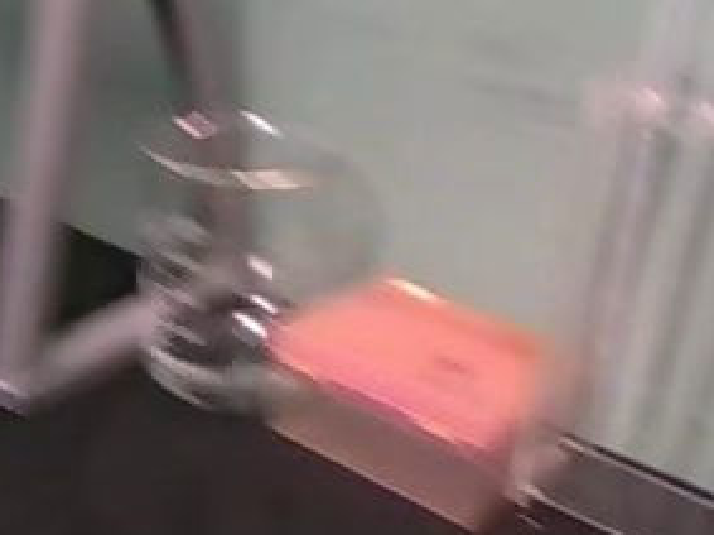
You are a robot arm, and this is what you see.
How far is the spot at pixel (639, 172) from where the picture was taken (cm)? 40.9 cm
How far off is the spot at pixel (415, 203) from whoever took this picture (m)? 0.503 m
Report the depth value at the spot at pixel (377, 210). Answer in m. 0.519 m
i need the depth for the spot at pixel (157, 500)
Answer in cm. 41.8 cm
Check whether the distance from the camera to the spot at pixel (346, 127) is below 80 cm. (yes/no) Yes
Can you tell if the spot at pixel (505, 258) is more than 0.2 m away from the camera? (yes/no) Yes
